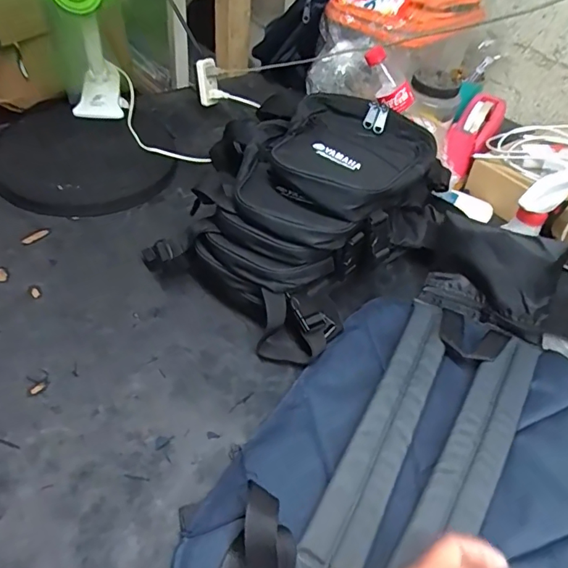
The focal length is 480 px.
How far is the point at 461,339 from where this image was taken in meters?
0.56

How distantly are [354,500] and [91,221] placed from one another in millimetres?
526

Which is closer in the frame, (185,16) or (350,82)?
(350,82)

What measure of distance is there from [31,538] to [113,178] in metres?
0.52

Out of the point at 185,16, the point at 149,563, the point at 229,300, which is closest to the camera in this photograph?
the point at 149,563

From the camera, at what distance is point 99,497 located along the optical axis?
1.394 feet

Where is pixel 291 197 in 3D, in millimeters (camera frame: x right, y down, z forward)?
(9, -103, 568)

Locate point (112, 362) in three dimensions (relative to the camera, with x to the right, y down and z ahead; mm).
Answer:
(-191, 87, 530)

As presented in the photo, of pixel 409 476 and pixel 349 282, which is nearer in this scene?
pixel 409 476

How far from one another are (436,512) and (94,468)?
313 millimetres

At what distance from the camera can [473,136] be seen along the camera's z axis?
0.82m

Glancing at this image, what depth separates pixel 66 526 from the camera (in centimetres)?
40.2

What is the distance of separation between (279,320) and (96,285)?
0.25 meters

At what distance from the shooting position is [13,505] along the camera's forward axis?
413 mm

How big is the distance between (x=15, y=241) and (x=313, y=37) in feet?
2.22

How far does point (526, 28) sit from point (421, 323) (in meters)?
0.84

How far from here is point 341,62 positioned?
83.7cm

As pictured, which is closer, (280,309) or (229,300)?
(280,309)

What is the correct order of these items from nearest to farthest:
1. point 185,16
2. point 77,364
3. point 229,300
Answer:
point 77,364
point 229,300
point 185,16

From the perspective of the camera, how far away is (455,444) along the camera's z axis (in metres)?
0.47

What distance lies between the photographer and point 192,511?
421mm

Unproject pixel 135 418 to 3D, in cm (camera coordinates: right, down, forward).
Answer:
(-15.1, 13.6, 48.6)

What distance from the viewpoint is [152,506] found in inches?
16.80
